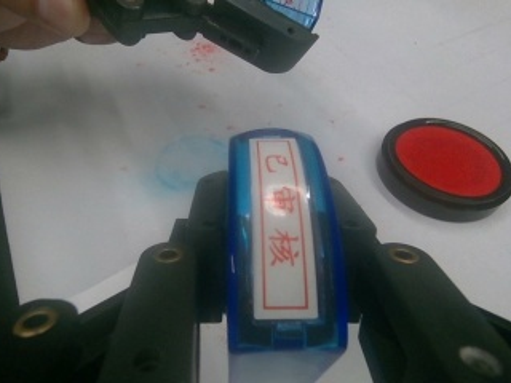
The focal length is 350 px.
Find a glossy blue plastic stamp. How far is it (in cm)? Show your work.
Location: (286, 310)
Edge pixels: (230, 255), (342, 255)
Apparent size = 342 − 230 = 112 px
Real size ≈ 2.4 cm
Distance from the camera = focal length × real size ÷ apparent size = 350 × 2.4 ÷ 112 = 7.5 cm
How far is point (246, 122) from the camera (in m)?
0.23
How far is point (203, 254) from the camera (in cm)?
7.8
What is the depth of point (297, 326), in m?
0.07
